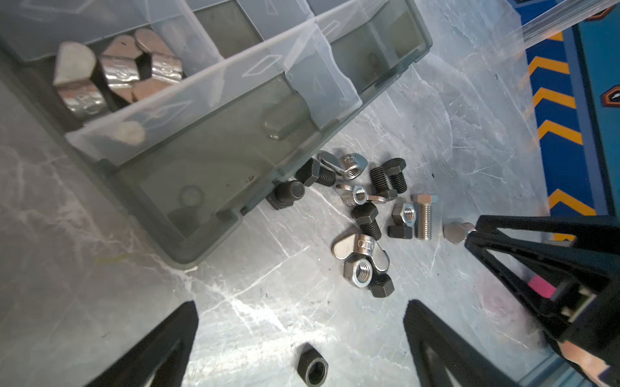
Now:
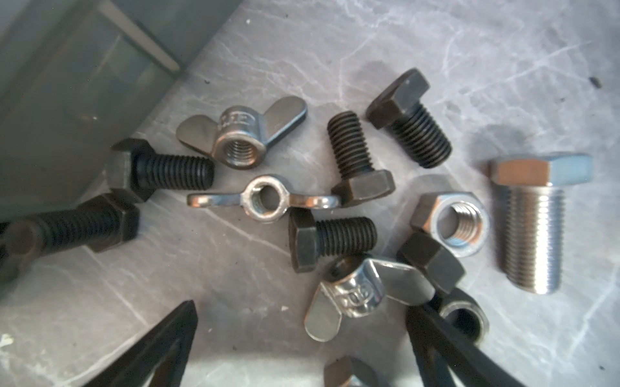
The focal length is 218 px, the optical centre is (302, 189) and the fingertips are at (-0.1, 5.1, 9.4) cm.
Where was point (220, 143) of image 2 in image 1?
[351, 169]
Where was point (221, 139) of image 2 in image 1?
[352, 167]
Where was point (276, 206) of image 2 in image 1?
[362, 199]
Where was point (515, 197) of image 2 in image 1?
[420, 207]
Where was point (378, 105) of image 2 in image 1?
[392, 168]
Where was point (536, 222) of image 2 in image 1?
[425, 215]
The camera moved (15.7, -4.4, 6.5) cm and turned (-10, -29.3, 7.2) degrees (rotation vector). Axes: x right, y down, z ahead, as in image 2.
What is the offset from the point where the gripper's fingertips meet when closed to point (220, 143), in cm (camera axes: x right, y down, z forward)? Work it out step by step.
Match in image 1: (351, 169)
Lens distortion: small
Corrected for the turn = (351, 169) rotated by (10, 29.3, -7.2) degrees = (496, 99)
Disparity in x = 496 - 220 = 276 px
Pixels from centre = 496 - 302 = 194 px
Depth = (focal length * move right - pixels from centre * move ahead) / disparity = (218 * 15.7 - 194 * 6.5) / 276 = (3422.6 - 1261) / 276 = 2161.6 / 276 = 7.8 cm
Right of the camera = (x - centre x) * depth / focal length = (220 - 302) * 7.8 / 218 = -2.9 cm
Down from the camera = (y - centre y) * depth / focal length = (143 - 189) * 7.8 / 218 = -1.6 cm
From the fingertips = (right, down, depth) - fingertips = (-2.9, -1.6, 7.8) - (-0.1, 5.1, 9.4) = (-2.8, -6.7, -1.6) cm
Is that point where the fingertips would close? no
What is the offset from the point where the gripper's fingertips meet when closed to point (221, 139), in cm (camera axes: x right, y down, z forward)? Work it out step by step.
Match in image 1: (352, 167)
Lens distortion: small
Corrected for the turn = (352, 167) rotated by (10, 29.3, -7.2) degrees = (498, 96)
Disparity in x = 498 - 221 = 277 px
Pixels from centre = 498 - 302 = 196 px
Depth = (focal length * move right - pixels from centre * move ahead) / disparity = (218 * 15.7 - 196 * 6.5) / 277 = (3422.6 - 1274) / 277 = 2148.6 / 277 = 7.8 cm
Right of the camera = (x - centre x) * depth / focal length = (221 - 302) * 7.8 / 218 = -2.9 cm
Down from the camera = (y - centre y) * depth / focal length = (139 - 189) * 7.8 / 218 = -1.8 cm
From the fingertips = (right, down, depth) - fingertips = (-2.9, -1.8, 7.8) - (-0.1, 5.1, 9.4) = (-2.8, -6.9, -1.6) cm
Is that point where the fingertips would close? no
